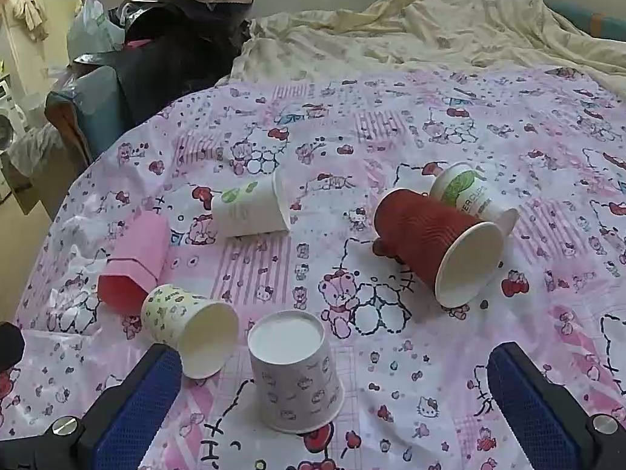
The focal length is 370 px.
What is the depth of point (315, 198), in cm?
49.4
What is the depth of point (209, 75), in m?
1.075
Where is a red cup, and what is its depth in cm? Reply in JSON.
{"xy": [455, 251], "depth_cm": 29.7}
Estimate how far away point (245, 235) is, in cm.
44.8
